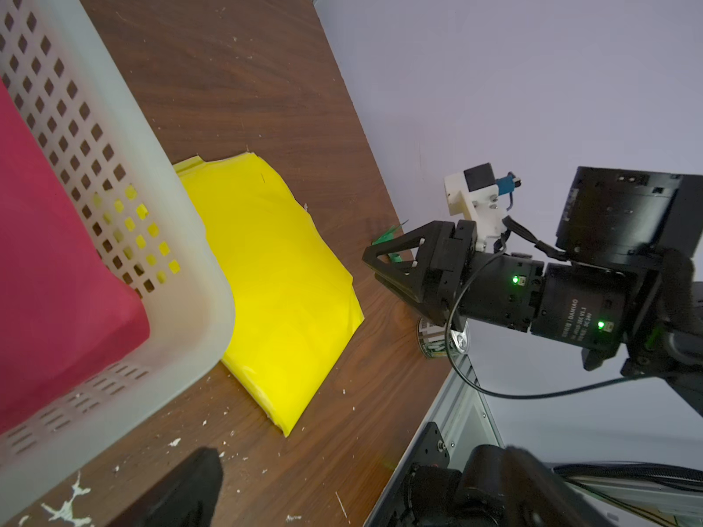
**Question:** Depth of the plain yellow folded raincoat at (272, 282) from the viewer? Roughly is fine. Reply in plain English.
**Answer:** The plain yellow folded raincoat at (272, 282) appears at a camera distance of 0.31m.

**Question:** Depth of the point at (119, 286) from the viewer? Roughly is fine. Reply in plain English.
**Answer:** The point at (119, 286) appears at a camera distance of 0.16m.

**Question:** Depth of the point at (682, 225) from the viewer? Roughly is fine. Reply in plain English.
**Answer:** The point at (682, 225) appears at a camera distance of 0.17m.

